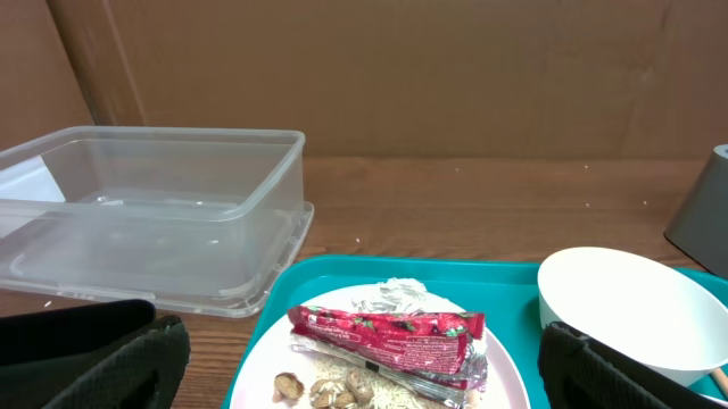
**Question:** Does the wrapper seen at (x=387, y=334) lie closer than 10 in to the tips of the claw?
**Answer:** Yes.

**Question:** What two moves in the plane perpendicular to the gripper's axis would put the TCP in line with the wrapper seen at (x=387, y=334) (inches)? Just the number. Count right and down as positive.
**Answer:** [+0.6, +4.3]

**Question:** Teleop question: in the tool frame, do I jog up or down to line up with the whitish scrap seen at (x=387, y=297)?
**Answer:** down

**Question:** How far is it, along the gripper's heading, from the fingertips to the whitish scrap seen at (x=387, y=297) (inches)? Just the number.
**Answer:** 6.0

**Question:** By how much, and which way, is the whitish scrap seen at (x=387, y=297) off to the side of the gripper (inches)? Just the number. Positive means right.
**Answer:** +0.7

